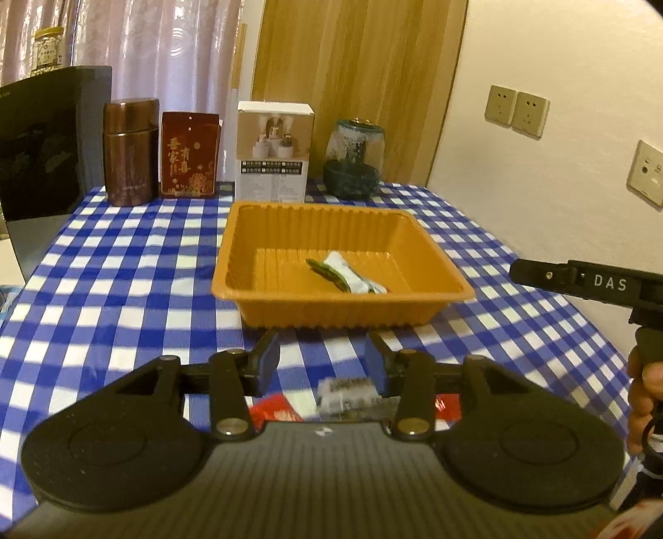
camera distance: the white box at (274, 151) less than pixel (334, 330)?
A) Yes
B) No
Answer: B
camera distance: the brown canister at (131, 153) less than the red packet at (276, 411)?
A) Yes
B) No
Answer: B
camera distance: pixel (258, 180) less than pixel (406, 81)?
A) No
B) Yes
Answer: B
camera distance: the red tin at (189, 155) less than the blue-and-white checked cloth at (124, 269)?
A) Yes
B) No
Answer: B
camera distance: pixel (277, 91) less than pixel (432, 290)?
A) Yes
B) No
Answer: B
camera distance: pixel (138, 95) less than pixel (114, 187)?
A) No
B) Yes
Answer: A
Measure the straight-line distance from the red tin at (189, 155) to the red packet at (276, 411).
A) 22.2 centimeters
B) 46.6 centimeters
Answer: B
